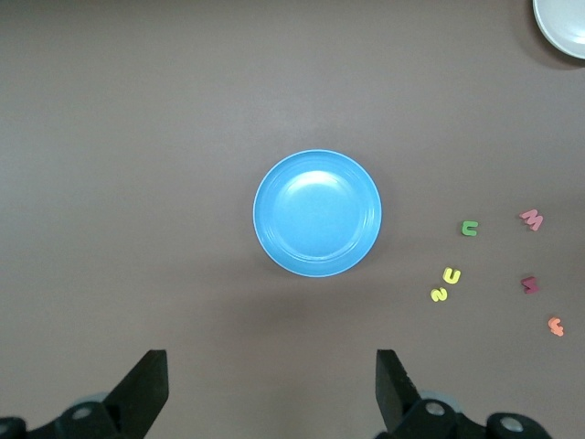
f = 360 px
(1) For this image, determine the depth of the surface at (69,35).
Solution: approximately 54.1 centimetres
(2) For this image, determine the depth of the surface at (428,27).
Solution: approximately 53.6 centimetres
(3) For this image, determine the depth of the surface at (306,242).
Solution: approximately 56.9 centimetres
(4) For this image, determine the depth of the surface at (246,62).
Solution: approximately 54.4 centimetres
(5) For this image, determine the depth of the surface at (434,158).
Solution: approximately 56.0 centimetres
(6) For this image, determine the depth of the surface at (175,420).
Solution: approximately 61.5 centimetres
